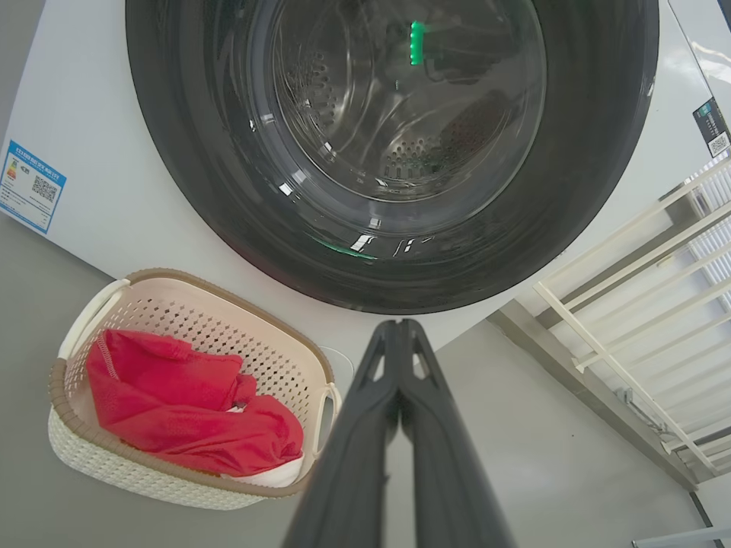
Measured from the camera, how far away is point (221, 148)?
1.354ft

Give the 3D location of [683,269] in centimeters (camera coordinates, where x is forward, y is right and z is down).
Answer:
(149.3, 143.7, -2.3)

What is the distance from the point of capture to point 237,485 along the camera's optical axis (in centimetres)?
39.3

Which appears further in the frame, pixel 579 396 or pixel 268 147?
pixel 579 396

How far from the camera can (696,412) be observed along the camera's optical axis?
1888 millimetres

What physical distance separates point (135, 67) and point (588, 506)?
156.7 cm

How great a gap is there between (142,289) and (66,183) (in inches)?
6.33

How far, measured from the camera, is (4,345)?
45.8 centimetres

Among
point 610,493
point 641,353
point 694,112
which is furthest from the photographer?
point 641,353

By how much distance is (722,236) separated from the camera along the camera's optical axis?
1.371 m

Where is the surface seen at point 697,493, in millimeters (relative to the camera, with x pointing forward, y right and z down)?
(1971, 2094, 1394)

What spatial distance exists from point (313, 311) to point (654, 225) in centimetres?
157.6

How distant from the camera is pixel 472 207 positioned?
0.436 metres

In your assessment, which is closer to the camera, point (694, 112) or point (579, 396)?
point (694, 112)

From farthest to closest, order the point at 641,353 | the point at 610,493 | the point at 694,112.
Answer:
the point at 641,353
the point at 610,493
the point at 694,112

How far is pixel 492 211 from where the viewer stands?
420mm

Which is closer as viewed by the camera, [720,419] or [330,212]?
[330,212]

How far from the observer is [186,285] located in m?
0.512

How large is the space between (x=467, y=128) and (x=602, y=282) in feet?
5.146

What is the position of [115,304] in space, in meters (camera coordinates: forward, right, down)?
(0.445, -0.278, 0.036)

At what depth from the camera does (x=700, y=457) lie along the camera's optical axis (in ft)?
6.225

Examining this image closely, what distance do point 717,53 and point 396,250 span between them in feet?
1.291

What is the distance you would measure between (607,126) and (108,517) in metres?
0.660
